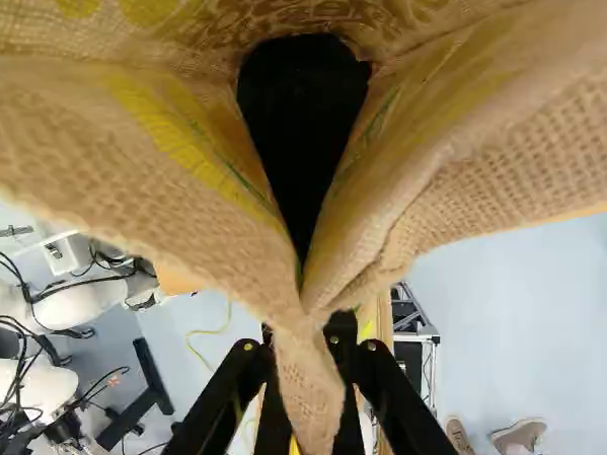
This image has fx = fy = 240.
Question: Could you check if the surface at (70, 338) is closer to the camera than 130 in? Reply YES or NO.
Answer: YES

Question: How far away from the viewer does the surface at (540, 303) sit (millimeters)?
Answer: ~1161 mm

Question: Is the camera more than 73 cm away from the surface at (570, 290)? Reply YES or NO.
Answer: YES

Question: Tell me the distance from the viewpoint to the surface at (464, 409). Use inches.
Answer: ~51.1 in

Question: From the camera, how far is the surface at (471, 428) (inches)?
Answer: ~51.4 in

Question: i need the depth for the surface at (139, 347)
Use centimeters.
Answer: ~161.4 cm

